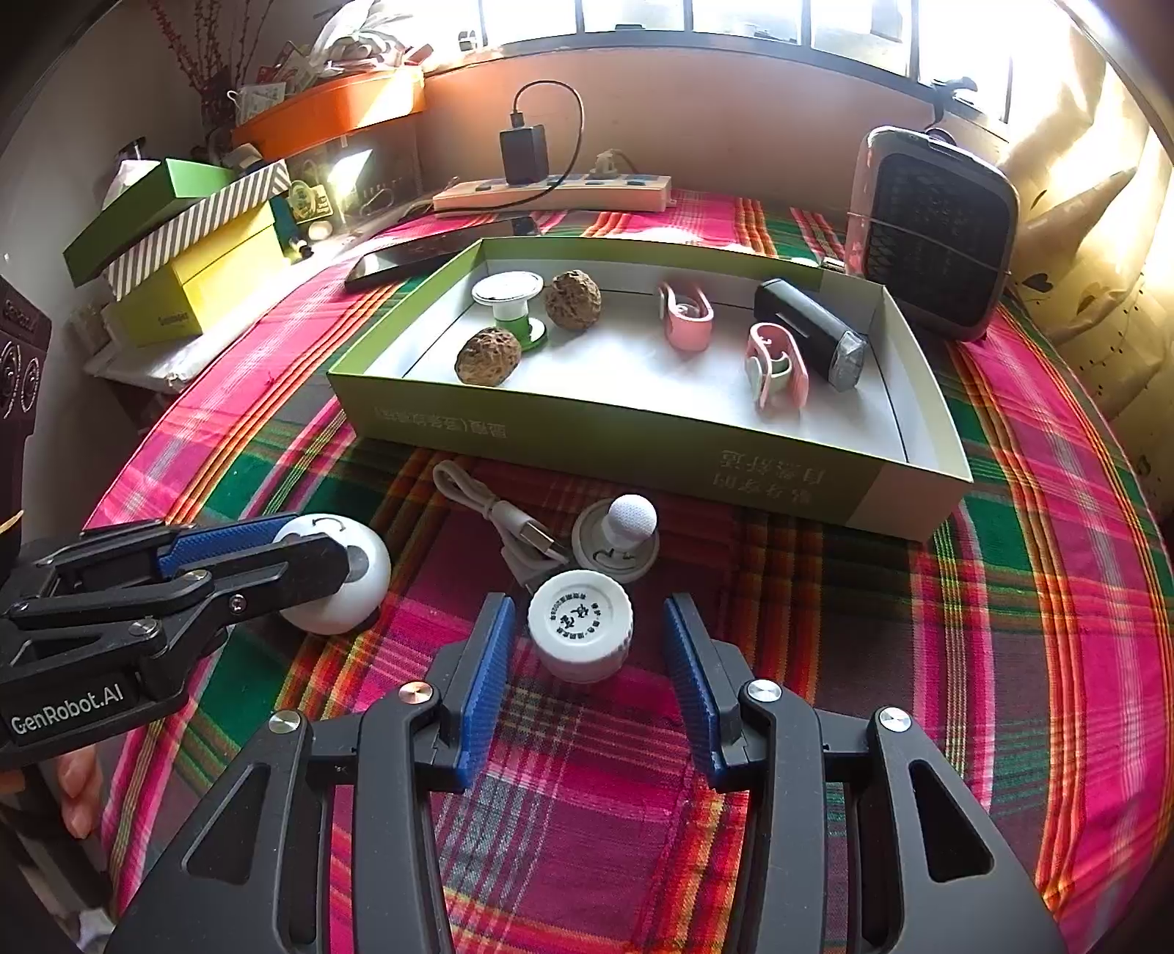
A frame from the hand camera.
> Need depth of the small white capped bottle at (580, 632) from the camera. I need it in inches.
4.3 in
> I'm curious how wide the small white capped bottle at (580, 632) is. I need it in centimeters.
2.6 cm
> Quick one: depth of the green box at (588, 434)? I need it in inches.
5.6 in
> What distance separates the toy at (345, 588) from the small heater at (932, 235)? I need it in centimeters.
34.7 cm
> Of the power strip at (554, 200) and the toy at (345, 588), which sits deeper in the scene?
the power strip
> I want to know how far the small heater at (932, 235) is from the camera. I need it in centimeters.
18.0 cm
